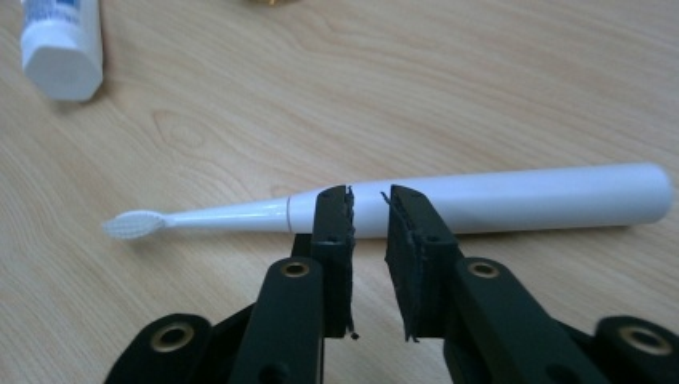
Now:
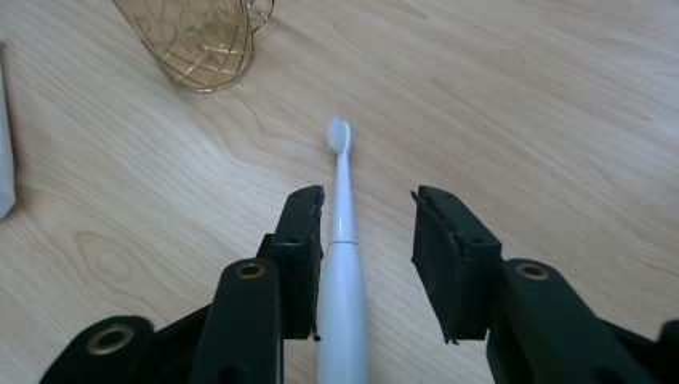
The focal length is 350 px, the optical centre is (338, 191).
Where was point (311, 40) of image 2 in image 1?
out of view
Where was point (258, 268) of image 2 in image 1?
on the gripper
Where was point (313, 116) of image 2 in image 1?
[382, 17]
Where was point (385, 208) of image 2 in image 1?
[465, 83]
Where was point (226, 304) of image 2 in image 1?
on the gripper
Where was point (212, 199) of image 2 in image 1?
[284, 81]
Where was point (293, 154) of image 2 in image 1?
[365, 45]
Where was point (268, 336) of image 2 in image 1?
on the gripper
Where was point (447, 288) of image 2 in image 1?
on the gripper
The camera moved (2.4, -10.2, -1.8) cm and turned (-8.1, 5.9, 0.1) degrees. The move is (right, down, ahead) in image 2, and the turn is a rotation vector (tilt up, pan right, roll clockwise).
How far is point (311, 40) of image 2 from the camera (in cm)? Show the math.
Match in image 1: out of view, so can't triangulate
Estimated depth ≈ 26.8 cm
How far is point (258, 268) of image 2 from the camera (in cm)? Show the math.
Match in image 1: it moves with the camera, so can't triangulate
Estimated depth ≈ 7.0 cm
